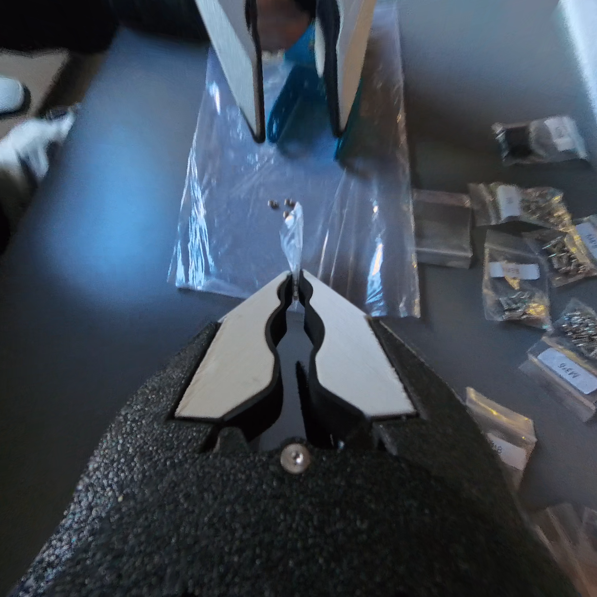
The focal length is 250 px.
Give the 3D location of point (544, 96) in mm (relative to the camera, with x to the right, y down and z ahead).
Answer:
(197, -162, 201)

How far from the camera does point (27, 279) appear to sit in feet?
0.618

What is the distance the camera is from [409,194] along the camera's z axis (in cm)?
18.5

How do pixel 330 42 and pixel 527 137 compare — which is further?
pixel 527 137

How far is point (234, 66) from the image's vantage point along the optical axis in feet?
0.329

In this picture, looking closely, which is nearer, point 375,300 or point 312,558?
point 312,558

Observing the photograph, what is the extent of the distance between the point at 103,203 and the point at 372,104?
9.36 inches

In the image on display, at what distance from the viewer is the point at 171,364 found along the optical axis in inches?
3.06

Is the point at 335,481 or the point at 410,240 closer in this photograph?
the point at 335,481

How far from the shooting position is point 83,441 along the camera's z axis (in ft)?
0.507

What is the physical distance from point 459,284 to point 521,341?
47 mm

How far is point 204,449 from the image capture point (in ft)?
0.188

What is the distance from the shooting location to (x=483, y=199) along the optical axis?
0.588 feet

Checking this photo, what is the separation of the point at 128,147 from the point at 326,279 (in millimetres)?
209

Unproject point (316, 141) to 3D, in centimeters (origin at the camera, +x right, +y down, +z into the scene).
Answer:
(1.4, -12.8, 20.5)

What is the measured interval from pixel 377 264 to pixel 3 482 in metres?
0.269

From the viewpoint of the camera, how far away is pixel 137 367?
0.540 ft

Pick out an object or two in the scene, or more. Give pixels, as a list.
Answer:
- tiny clear packet (293, 240)
- large clear plastic bag (355, 226)
